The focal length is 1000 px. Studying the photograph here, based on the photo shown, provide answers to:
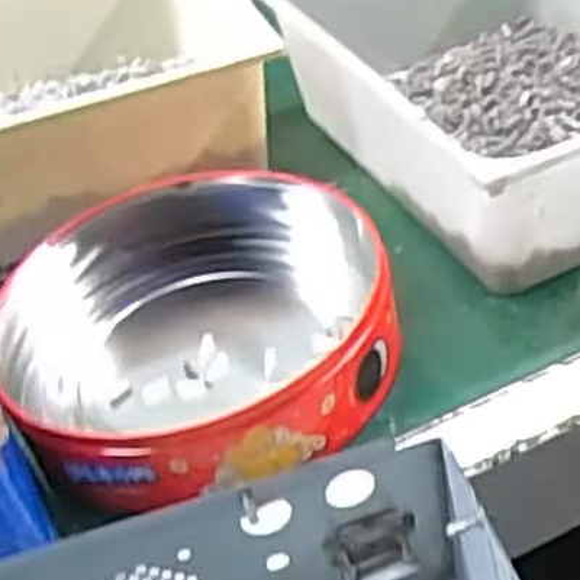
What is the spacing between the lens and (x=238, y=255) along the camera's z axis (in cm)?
73.4

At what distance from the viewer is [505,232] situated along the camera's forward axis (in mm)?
604

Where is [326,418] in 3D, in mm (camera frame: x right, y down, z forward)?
(21, 73, 558)

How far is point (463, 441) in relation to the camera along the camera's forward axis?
549 millimetres

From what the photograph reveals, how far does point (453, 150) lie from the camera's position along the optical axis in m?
0.584

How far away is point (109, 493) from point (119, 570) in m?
0.146

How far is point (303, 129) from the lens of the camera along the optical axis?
2.780 ft

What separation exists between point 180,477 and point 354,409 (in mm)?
106

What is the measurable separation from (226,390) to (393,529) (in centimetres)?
21.8

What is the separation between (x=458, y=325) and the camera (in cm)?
64.4

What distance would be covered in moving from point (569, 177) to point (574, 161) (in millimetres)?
12

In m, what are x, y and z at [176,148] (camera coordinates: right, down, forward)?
(-0.081, -0.101, 0.766)

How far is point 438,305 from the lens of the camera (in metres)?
0.660

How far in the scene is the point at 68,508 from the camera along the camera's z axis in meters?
0.577

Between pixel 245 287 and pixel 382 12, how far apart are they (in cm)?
31.5

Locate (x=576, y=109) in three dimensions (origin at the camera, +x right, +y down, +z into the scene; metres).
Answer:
(0.215, -0.134, 0.752)

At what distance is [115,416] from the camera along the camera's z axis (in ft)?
2.103
